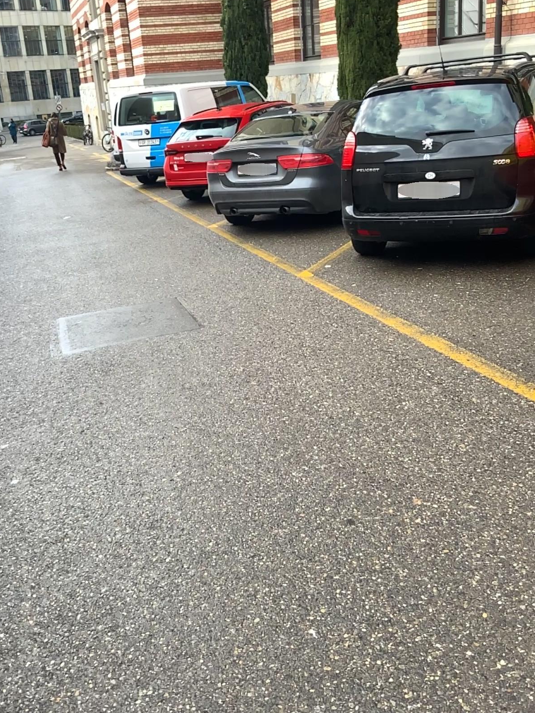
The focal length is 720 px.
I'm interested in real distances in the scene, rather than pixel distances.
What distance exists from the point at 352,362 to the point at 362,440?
964 mm

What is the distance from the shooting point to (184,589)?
246 centimetres

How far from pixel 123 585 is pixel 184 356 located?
2.29 m

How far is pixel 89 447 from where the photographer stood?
11.6 ft

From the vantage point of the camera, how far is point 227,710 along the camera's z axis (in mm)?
1968

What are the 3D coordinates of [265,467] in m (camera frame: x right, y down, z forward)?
(-0.01, 0.49, 3.20)

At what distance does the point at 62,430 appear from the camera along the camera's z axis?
3.77 meters

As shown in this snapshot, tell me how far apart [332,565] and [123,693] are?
810 millimetres

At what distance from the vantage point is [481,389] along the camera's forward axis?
3.74 meters

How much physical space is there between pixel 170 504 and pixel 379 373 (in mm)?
1584

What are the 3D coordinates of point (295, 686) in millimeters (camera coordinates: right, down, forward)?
(77, 912, 2018)

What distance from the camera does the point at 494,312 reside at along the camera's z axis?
4.81 m

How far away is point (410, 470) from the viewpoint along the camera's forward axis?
3.05 m

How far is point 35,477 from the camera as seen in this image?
3.32 meters

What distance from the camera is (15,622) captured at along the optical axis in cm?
239

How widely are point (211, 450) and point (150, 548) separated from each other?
2.53ft

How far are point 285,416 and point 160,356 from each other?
52.5 inches

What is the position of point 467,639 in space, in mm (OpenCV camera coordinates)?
(582, 823, 2126)
